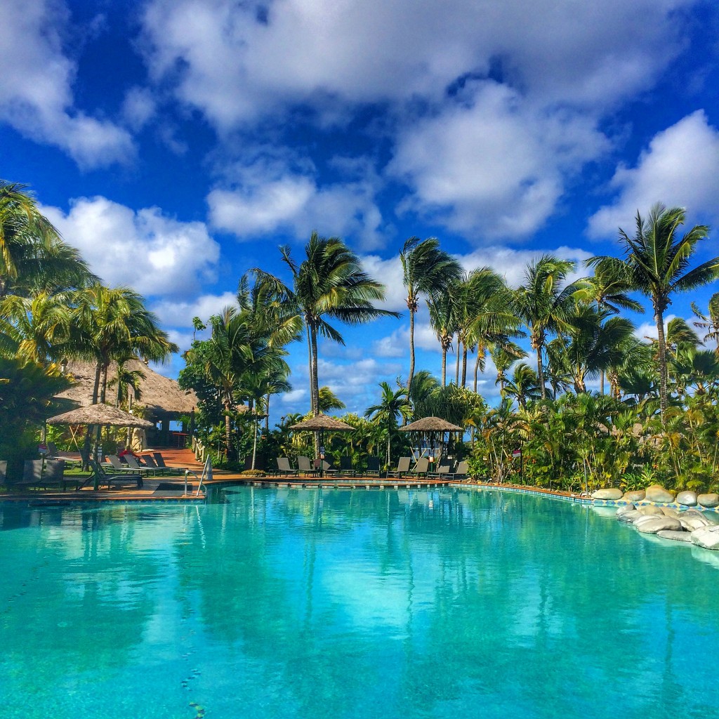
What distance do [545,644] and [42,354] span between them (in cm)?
2108

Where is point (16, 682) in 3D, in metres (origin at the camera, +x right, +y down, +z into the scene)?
(-2.65, 2.49, 4.73)

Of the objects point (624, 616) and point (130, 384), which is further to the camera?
point (130, 384)

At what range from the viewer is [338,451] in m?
25.1

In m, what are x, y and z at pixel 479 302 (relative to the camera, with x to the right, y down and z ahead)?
(6.03, -2.85, 30.83)

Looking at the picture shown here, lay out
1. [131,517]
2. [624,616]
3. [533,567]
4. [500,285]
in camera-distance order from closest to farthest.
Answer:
[624,616] → [533,567] → [131,517] → [500,285]

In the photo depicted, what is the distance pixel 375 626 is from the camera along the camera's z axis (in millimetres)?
6195

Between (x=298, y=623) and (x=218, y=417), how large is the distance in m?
25.7

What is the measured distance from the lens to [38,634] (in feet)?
18.9

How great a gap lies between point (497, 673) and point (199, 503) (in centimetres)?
1164

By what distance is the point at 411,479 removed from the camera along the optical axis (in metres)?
22.9

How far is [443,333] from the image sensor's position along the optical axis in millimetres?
30891

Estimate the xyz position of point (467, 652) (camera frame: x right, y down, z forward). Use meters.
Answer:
(0.97, 2.65, 5.53)

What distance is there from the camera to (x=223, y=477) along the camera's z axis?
2141 centimetres

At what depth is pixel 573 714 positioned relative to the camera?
4352mm

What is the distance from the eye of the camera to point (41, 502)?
14.3 meters

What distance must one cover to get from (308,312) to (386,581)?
65.0 feet

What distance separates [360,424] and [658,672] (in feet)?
67.6

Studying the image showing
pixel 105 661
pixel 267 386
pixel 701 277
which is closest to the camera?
pixel 105 661

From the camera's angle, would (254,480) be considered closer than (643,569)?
No

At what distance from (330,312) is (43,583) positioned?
2146 centimetres

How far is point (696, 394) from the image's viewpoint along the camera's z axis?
17.4 meters

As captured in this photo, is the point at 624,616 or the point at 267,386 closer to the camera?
the point at 624,616
